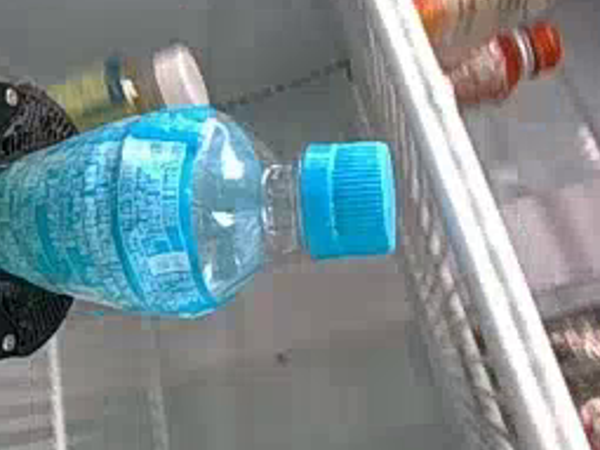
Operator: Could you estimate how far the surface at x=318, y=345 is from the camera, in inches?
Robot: Its depth is about 20.4 in.
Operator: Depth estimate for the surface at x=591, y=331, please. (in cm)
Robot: That's 31.5 cm.
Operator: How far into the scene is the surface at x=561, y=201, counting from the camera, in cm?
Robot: Roughly 49.4 cm from the viewpoint.
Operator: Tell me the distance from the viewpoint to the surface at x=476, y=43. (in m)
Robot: It's 0.306 m away.
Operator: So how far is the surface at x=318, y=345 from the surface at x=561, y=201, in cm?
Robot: 26.0 cm or so.
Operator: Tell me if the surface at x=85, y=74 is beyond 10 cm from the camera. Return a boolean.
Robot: True
